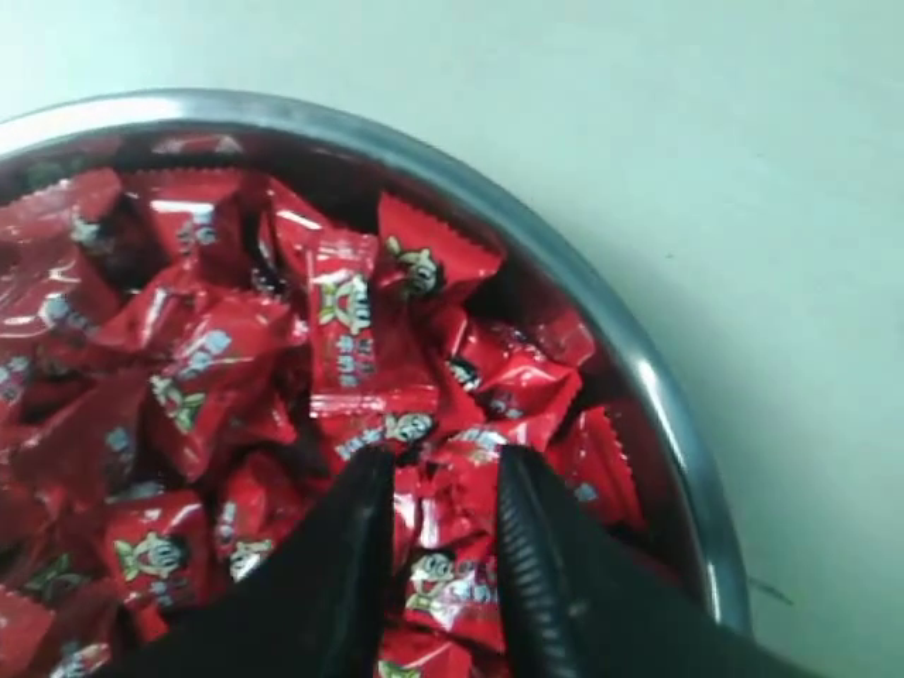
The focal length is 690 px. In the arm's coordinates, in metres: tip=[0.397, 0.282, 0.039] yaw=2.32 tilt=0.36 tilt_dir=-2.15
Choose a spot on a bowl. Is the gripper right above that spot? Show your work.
Bowl: pixel (336, 156)
Where the gripper would land: (458, 451)
Offset right in the picture: about -0.027 m
Offset up in the picture: about 0.063 m
Picture right, in the arm's axes = (cos(yaw), sin(yaw)) = (cos(2.32), sin(2.32)) = (-0.681, 0.732)
Picture up, in the arm's axes = (-sin(yaw), cos(yaw)) = (-0.732, -0.681)
Move = offset right * picture right + offset up * picture up = -0.027 * (-0.681, 0.732) + 0.063 * (-0.732, -0.681) = (-0.028, -0.063) m
Goal = tip + move = (0.397, 0.282) + (-0.028, -0.063) = (0.369, 0.219) m
Distance to move = sqrt((-0.028)^2 + (-0.063)^2) = 0.069 m
Lined up (within 0.02 m)? 0.069 >= 0.02, so no
